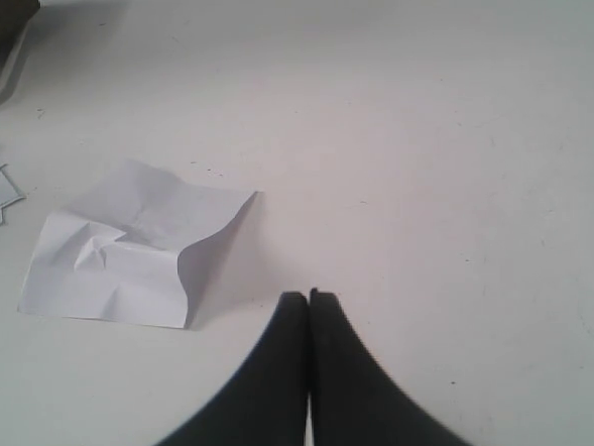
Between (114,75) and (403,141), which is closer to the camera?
(403,141)

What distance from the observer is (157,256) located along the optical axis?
27.8 centimetres

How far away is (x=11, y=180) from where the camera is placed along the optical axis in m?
0.380

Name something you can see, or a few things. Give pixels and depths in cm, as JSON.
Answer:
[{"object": "crumpled white paper sheet", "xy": [132, 243], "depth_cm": 29.0}]

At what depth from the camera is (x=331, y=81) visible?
461 millimetres

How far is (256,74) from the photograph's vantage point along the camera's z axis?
477 mm

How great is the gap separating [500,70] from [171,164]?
313 millimetres

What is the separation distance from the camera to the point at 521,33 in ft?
1.660

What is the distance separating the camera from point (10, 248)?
0.330m

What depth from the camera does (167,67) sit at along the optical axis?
0.496 m

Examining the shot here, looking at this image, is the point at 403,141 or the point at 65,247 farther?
the point at 403,141

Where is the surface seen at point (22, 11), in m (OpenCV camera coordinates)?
(-0.298, -0.230, 0.537)

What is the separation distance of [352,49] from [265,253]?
283 mm

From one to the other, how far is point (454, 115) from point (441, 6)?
0.222 meters

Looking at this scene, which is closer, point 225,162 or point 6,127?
point 225,162

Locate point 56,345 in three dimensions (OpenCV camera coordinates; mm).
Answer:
(-130, 66, 278)

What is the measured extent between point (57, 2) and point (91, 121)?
0.300m

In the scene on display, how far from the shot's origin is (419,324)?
0.889 feet
